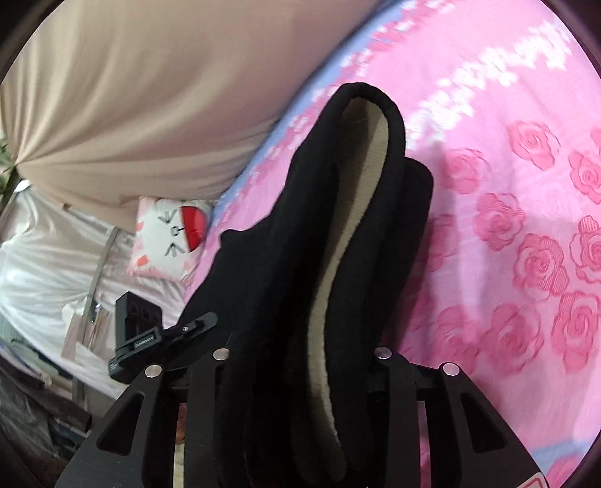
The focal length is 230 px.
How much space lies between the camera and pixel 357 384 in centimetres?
6.1

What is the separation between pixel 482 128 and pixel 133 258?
1.12m

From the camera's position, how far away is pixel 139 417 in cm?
4.1

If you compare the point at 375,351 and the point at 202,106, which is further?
the point at 202,106

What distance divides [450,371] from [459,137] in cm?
14.3

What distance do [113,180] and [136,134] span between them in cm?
32.7

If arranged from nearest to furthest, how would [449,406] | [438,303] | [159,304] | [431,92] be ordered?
1. [449,406]
2. [438,303]
3. [431,92]
4. [159,304]

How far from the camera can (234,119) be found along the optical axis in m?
0.51

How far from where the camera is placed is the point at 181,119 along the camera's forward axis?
17.69 inches

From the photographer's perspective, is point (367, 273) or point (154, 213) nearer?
point (367, 273)

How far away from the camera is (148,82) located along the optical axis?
31.8 cm

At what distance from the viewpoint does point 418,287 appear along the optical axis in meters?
0.12

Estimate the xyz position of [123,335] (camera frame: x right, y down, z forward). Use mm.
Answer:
(-199, 95, 188)

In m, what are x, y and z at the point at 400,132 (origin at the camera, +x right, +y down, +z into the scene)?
(0.047, -0.057, 0.094)

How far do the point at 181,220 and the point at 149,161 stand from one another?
295mm

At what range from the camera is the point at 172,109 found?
41.5 centimetres

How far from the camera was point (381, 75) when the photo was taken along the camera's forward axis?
0.769 feet

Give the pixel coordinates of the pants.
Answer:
(300, 244)
